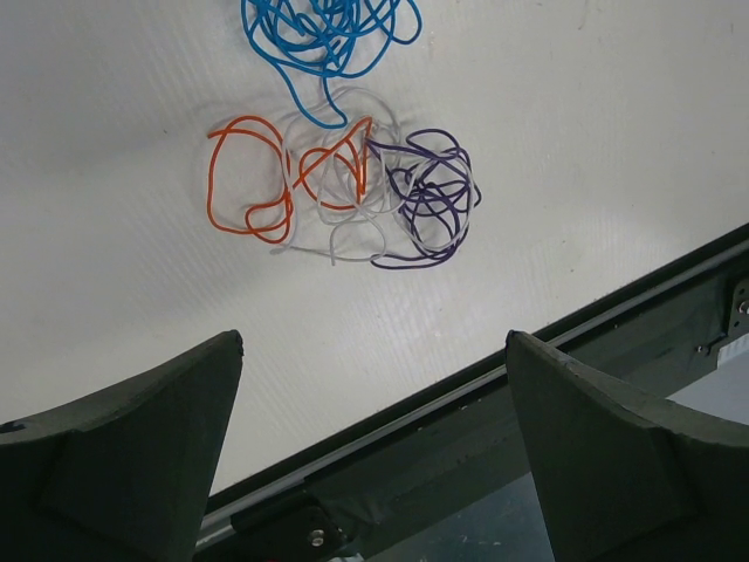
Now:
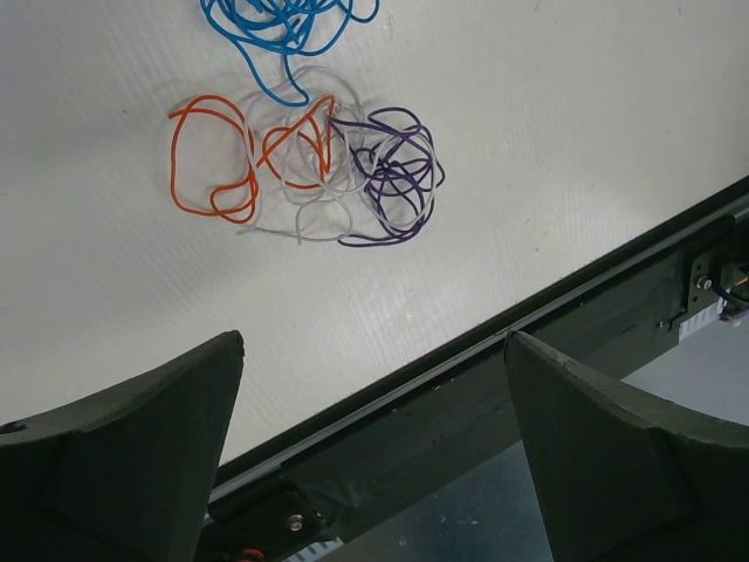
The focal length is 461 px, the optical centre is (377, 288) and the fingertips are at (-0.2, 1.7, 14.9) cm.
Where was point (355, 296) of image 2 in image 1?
[384, 315]
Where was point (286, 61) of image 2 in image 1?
[325, 82]
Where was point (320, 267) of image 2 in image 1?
[351, 286]
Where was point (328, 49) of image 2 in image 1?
[368, 72]
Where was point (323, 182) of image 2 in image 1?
[358, 203]
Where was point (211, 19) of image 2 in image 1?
[253, 42]
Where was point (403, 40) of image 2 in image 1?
[443, 61]
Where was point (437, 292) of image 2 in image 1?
[467, 311]
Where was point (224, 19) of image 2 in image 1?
[265, 41]
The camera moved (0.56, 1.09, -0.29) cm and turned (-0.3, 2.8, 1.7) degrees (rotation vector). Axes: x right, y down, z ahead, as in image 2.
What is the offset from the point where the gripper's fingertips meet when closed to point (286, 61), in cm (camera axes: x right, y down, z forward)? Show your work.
Same point in image 1: (325, 82)
Lens distortion: small
With the camera's turn undone = (325, 82) rotated by (0.3, -2.8, -1.7) degrees = (296, 80)
Parallax in y = 80 - 61 = 19 px
Pixels from centre = 80 - 288 = -208 px
Depth = (focal length · move down - pixels from centre · move ahead) / parallax = (461 · 1.09 - (-208) · (-0.29)) / 19 = (502.49 - 60.32) / 19 = 442.17 / 19 = 23.3 cm
Right of the camera ≈ -4.7 cm
Down from the camera ≈ -11.6 cm
From the fingertips = (right, down, depth) - fingertips = (-4.7, -11.6, 23.3) - (-0.2, 1.7, 14.9) = (-4.5, -13.3, 8.4) cm
Is that point where the fingertips would close? no
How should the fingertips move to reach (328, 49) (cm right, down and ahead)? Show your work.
Same point in image 1: (368, 72)
Lens distortion: small
With the camera's turn undone = (368, 72) rotated by (0.3, -2.8, -1.7) degrees = (339, 69)
Parallax in y = 69 - 49 = 20 px
Pixels from centre = 69 - 288 = -219 px
Depth = (focal length · move down - pixels from centre · move ahead) / parallax = (461 · 1.09 - (-219) · (-0.29)) / 20 = (502.49 - 63.51) / 20 = 438.98 / 20 = 21.9 cm
Right of the camera = (x - centre x) · depth / focal length = (328 - 377) · 21.9 / 461 = -2.3 cm
Down from the camera = (y - centre y) · depth / focal length = (49 - 288) · 21.9 / 461 = -11.4 cm
From the fingertips = (right, down, depth) - fingertips = (-2.3, -11.4, 21.9) - (-0.2, 1.7, 14.9) = (-2.1, -13.1, 7.0) cm
Is that point where the fingertips would close? no
